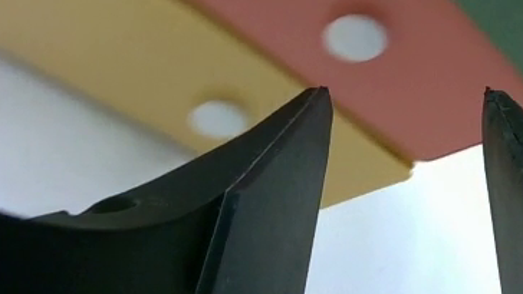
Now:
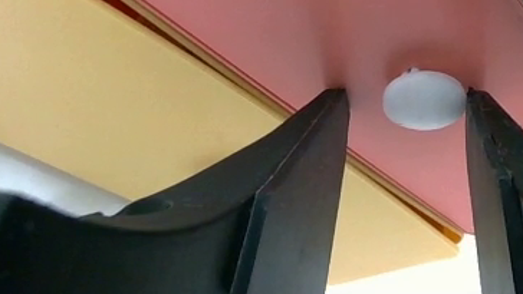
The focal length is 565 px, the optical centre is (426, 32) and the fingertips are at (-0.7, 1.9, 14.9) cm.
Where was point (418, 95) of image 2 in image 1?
[352, 35]
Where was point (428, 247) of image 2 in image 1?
[388, 173]
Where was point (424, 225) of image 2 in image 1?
[380, 152]
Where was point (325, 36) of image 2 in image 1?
out of view
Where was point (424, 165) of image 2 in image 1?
[368, 94]
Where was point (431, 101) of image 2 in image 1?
[362, 38]
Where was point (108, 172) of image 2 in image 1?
[133, 106]
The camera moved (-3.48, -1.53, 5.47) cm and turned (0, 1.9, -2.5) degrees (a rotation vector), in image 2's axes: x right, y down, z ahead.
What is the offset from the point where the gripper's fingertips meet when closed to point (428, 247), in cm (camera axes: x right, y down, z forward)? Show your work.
Same point in image 1: (388, 173)
Lens distortion: small
With the camera's turn undone = (388, 173) rotated by (0, -1.9, 2.5) degrees = (363, 171)
Disparity in y = 171 − 247 = -76 px
Pixels from centre = 171 − 32 = 139 px
Depth = (focal length × move down − pixels from centre × move ahead) ÷ disparity = (565 × (-1.53) − 139 × 5.47) ÷ (-76) = (-864.45 − 760.33) ÷ (-76) = -1624.78 ÷ (-76) = 21.4 cm
Right of the camera = (x − centre x) × depth ÷ focal length = (428 − 426) × 21.4 ÷ 565 = 0.1 cm
Down from the camera = (y − centre y) × depth ÷ focal length = (247 − 32) × 21.4 ÷ 565 = 8.1 cm
From the fingertips = (right, down, depth) − fingertips = (0.1, 8.1, 21.4) − (-0.7, 1.9, 14.9) = (0.8, 6.2, 6.5) cm
Between the fingers? no
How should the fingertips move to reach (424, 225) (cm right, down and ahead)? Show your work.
Same point in image 1: (380, 152)
Lens distortion: small
With the camera's turn undone = (380, 152) rotated by (0, -1.9, 2.5) degrees = (356, 150)
Disparity in y = 150 − 225 = -75 px
Pixels from centre = 150 − 32 = 118 px
Depth = (focal length × move down − pixels from centre × move ahead) ÷ disparity = (565 × (-1.53) − 118 × 5.47) ÷ (-75) = (-864.45 − 645.46) ÷ (-75) = -1509.91 ÷ (-75) = 20.1 cm
Right of the camera = (x − centre x) × depth ÷ focal length = (424 − 426) × 20.1 ÷ 565 = -0.1 cm
Down from the camera = (y − centre y) × depth ÷ focal length = (225 − 32) × 20.1 ÷ 565 = 6.9 cm
From the fingertips = (right, down, depth) − fingertips = (-0.1, 6.9, 20.1) − (-0.7, 1.9, 14.9) = (0.6, 5.0, 5.2) cm
Between the fingers? no
